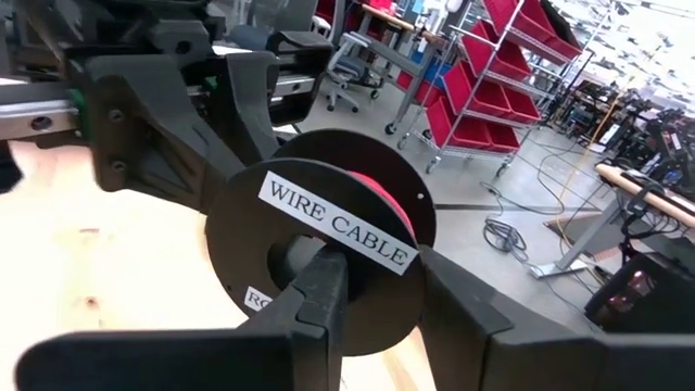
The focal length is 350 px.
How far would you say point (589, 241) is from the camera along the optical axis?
2.351 meters

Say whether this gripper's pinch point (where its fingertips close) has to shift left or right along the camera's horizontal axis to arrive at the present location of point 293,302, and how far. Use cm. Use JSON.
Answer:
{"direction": "left", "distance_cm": 2.1}

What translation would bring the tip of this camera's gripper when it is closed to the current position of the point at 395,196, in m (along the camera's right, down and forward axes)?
(0.006, -0.019, 0.016)

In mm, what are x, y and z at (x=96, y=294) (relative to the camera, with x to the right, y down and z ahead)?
(-226, 87, 311)

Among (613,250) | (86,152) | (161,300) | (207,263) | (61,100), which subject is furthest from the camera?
(613,250)

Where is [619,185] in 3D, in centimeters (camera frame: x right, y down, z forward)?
(141.9, -6.5, 183.4)

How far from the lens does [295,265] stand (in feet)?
0.372

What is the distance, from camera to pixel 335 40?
10.734 feet

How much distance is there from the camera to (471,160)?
12.437 feet

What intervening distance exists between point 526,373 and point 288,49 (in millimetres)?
189

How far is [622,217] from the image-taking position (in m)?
2.076

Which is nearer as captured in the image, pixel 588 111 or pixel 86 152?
pixel 86 152

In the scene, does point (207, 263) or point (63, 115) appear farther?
point (207, 263)

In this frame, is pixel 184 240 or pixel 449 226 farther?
pixel 449 226

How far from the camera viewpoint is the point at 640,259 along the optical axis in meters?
1.879

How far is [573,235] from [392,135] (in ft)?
5.901

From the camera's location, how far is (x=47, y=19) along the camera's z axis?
15.2cm

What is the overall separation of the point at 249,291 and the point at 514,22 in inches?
117.92

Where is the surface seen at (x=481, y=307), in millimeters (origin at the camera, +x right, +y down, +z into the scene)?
(25, 21, 67)

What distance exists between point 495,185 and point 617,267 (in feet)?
3.923

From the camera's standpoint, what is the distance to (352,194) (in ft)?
0.308

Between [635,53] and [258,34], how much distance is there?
191.83 inches

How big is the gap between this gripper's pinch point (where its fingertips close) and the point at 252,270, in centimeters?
4.2

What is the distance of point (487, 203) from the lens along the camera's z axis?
296.2cm

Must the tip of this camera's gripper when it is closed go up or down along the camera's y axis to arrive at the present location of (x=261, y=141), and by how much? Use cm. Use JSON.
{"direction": "up", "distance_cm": 4.2}

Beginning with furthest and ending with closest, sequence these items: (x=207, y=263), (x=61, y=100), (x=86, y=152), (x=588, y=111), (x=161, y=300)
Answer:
1. (x=588, y=111)
2. (x=86, y=152)
3. (x=207, y=263)
4. (x=161, y=300)
5. (x=61, y=100)

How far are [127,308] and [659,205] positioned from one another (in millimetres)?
2195
